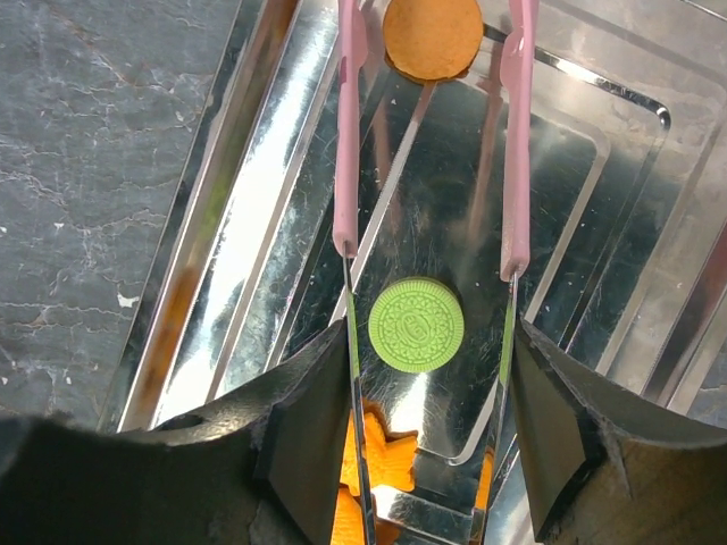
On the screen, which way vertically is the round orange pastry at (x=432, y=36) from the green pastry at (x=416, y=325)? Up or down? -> up
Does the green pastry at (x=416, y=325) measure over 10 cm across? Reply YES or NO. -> NO
